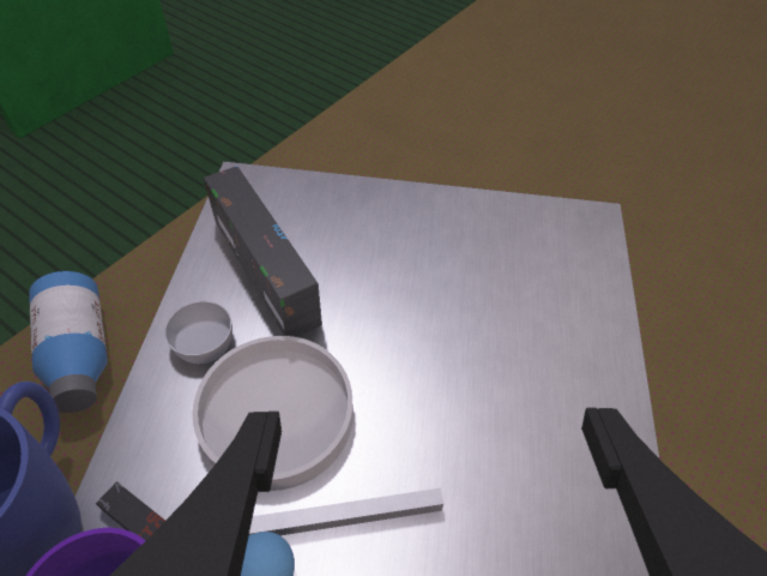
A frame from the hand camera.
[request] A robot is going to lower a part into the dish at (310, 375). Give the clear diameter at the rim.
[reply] 10.9 cm.
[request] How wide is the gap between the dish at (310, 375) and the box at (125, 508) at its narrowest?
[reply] 4.5 cm.
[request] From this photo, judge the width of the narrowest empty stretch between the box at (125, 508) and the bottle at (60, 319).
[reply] 6.6 cm.
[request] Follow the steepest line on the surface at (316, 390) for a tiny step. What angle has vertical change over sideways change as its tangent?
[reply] 0 deg.
